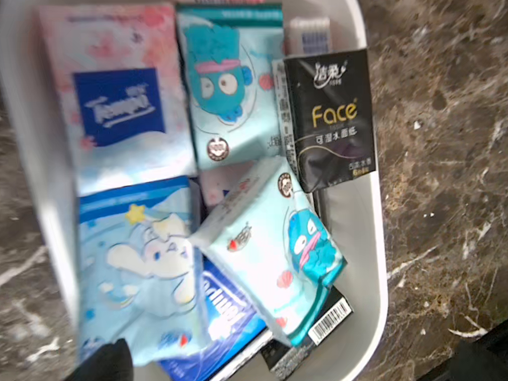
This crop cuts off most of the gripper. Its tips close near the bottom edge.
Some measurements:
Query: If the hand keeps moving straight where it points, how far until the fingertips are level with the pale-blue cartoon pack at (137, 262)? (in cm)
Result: 5.0
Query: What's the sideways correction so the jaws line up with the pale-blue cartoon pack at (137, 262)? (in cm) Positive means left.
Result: 6.8
